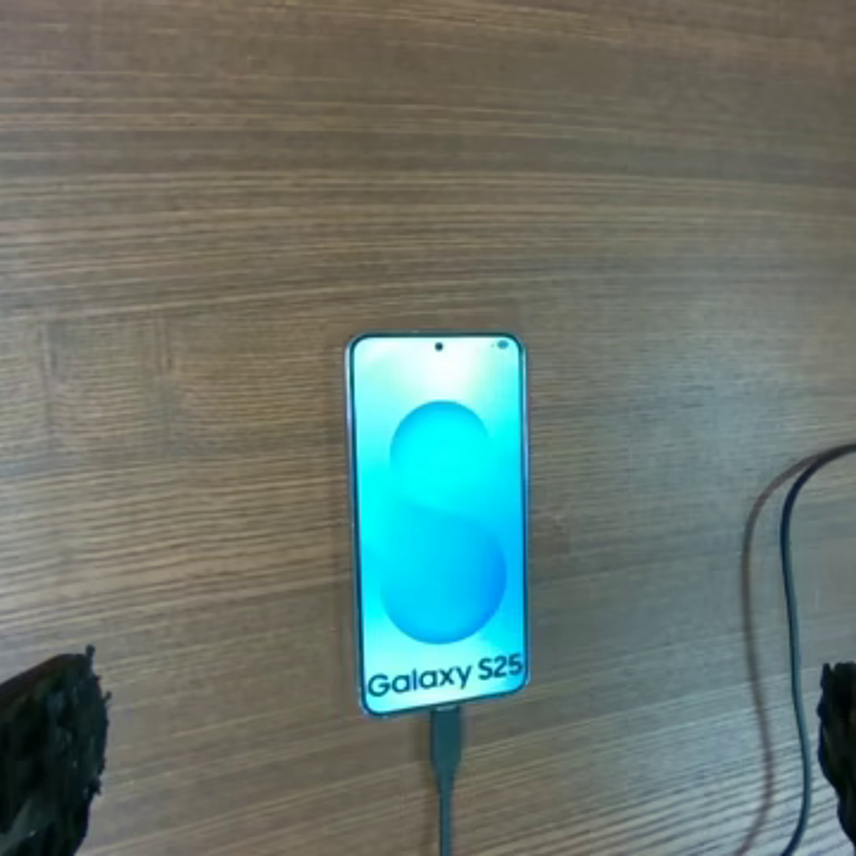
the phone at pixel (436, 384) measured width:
2.7 inches
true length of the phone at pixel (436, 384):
5.6 inches
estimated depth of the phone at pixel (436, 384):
11.6 inches
